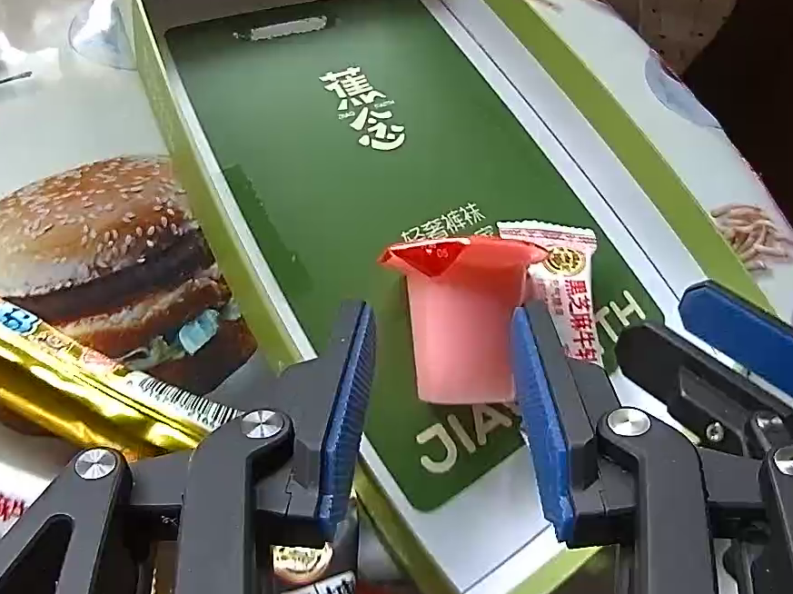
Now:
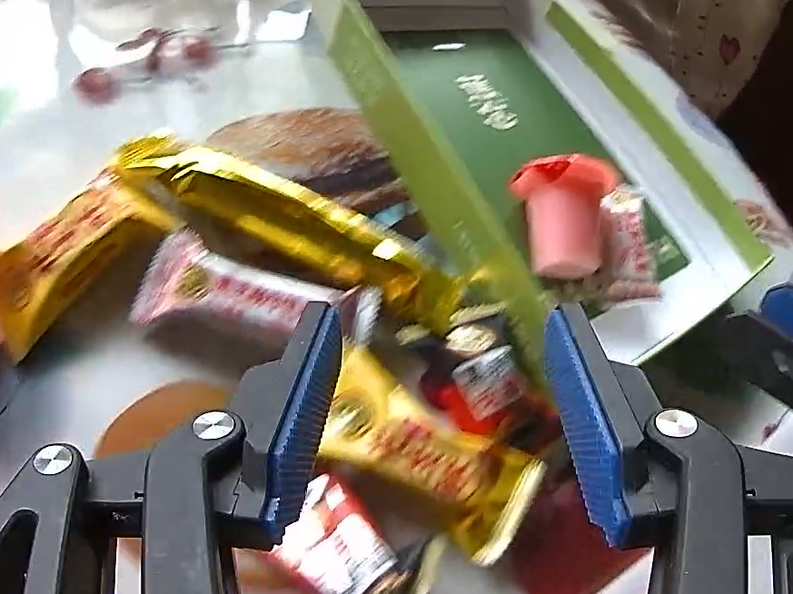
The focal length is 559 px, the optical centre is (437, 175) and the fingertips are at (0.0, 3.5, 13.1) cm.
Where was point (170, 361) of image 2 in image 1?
out of view
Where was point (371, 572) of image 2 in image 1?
out of view
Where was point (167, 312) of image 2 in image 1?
out of view
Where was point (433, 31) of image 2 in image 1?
[297, 6]
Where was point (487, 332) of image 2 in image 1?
[320, 557]
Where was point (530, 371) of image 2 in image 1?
[401, 566]
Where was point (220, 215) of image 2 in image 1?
out of view
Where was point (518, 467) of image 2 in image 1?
out of view
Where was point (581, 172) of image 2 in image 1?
[486, 255]
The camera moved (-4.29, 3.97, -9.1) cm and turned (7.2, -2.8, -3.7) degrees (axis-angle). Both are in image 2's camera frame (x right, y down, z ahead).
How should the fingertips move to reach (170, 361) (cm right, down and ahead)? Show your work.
Same point in image 1: out of view, so can't triangulate
Depth by eye ≈ 15.8 cm
Right of the camera ≈ -8.6 cm
Down from the camera ≈ 6.0 cm
From the fingertips = (right, down, depth) − fingertips = (-8.6, 6.0, 15.8) − (0.0, 3.5, 13.1) = (-8.6, 2.5, 2.7) cm
Between the fingers? no
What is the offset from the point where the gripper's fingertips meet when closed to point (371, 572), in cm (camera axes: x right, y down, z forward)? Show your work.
Same point in image 1: out of view, so can't triangulate
Depth by eye ≈ 12.0 cm
Right of the camera ≈ -1.7 cm
Down from the camera ≈ 10.5 cm
From the fingertips = (right, down, depth) − fingertips = (-1.7, 10.5, 12.0) − (0.0, 3.5, 13.1) = (-1.7, 7.0, -1.1) cm
Between the fingers? no
